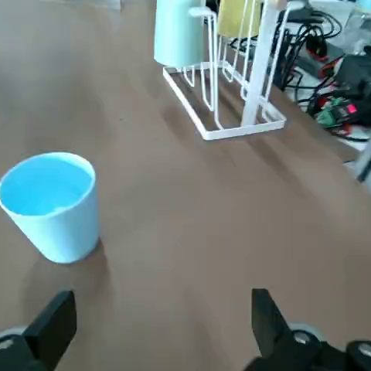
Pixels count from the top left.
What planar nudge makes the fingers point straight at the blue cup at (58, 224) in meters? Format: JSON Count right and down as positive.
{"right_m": -0.092, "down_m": -0.014}
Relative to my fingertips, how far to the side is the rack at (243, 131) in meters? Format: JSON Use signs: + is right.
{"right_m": 0.097}
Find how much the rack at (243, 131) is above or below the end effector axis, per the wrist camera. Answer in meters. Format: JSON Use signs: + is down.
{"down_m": -0.102}
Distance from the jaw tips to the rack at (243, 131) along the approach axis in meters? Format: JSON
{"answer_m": 0.297}
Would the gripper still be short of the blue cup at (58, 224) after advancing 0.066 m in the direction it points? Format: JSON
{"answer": true}
